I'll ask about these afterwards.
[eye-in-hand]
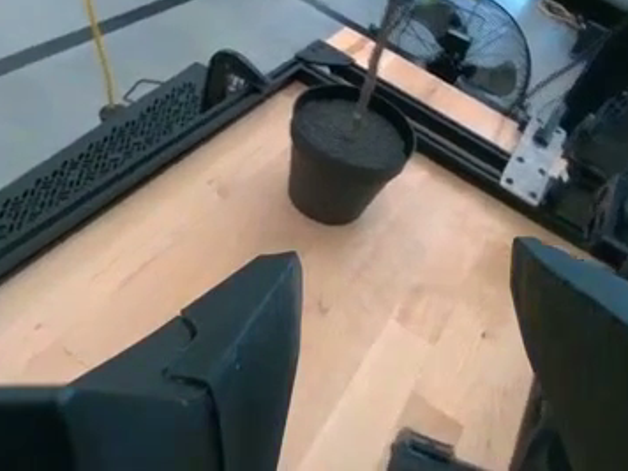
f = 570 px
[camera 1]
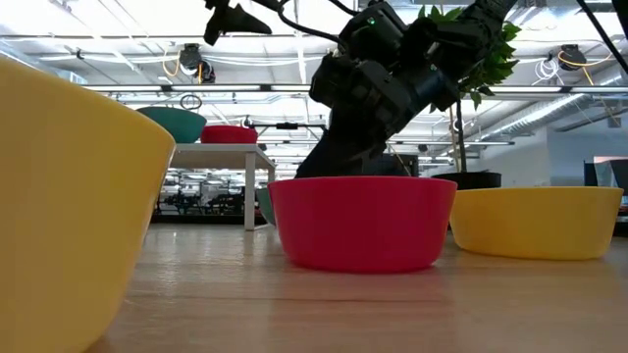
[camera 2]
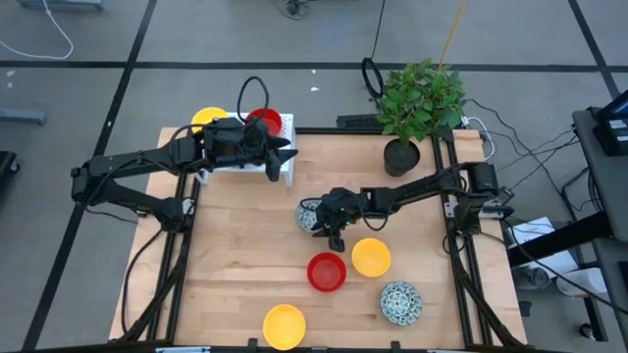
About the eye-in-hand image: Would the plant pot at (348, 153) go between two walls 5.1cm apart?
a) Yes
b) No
b
